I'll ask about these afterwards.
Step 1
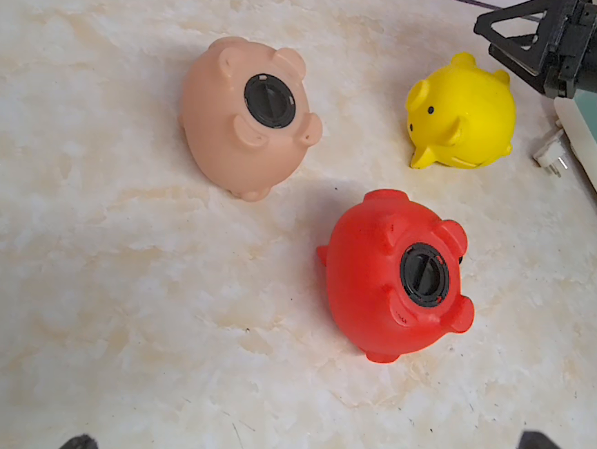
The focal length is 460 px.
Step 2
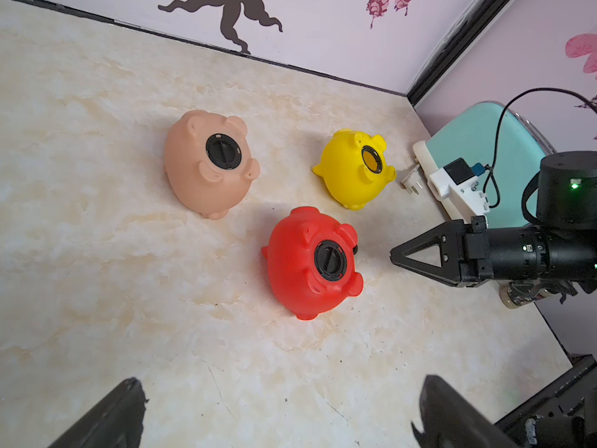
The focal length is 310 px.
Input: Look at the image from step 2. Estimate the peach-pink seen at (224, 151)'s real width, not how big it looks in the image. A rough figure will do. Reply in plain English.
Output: That'd be about 10 cm.
